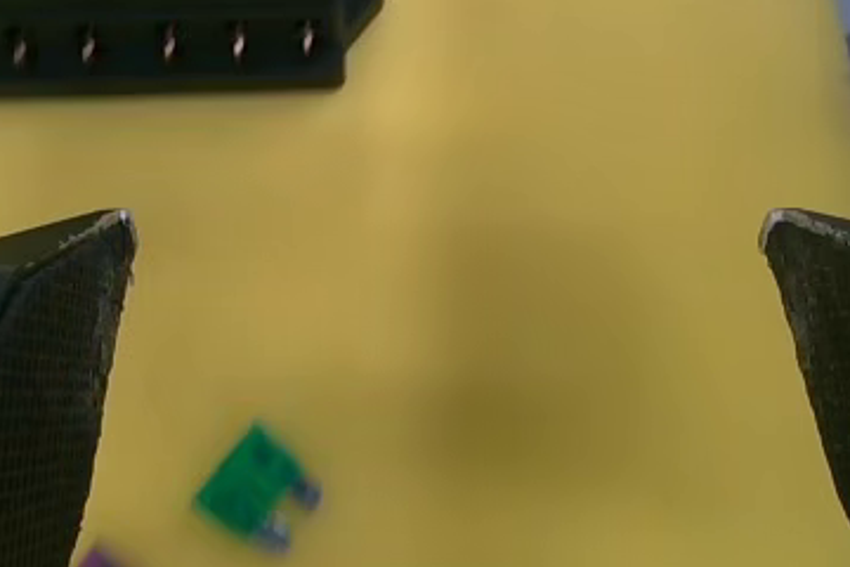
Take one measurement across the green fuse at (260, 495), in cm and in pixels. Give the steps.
Actual span ≈ 1.5 cm
Endpoints: (234, 530), (292, 456)
Apparent span = √((292 - 234)² + (530 - 456)²) = 94 px
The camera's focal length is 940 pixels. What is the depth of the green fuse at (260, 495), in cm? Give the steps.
Depth = focal length · actual span / apparent span = 940 · 1.5 / 94 = 15.0 cm
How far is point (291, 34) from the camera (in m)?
0.198
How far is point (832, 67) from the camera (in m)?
0.217
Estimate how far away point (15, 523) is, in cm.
7.0
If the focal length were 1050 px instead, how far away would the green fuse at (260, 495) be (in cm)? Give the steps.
Depth = focal length · actual span / apparent span = 1050 · 1.5 / 94 = 16.8 cm
